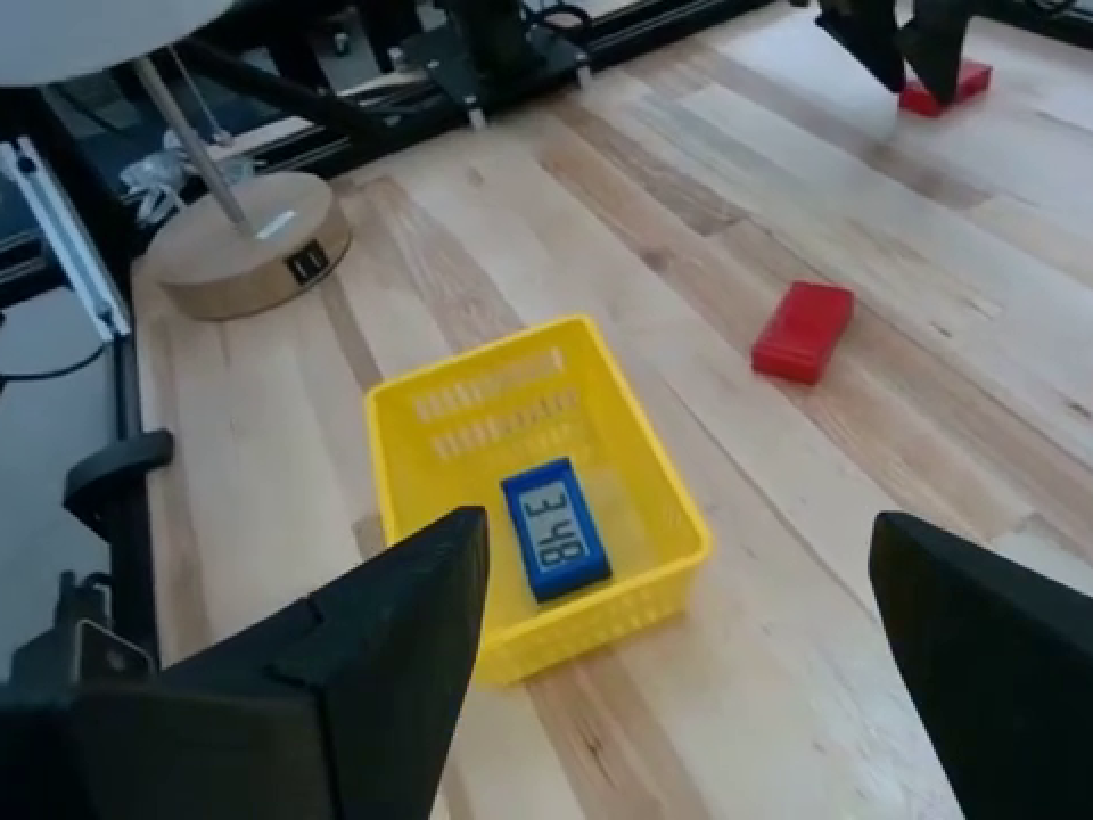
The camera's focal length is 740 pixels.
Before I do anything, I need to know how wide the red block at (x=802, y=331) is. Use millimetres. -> Side to side, the width of the red block at (x=802, y=331) is about 34 mm.
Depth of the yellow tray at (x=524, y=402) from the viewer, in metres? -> The depth of the yellow tray at (x=524, y=402) is 0.370 m.
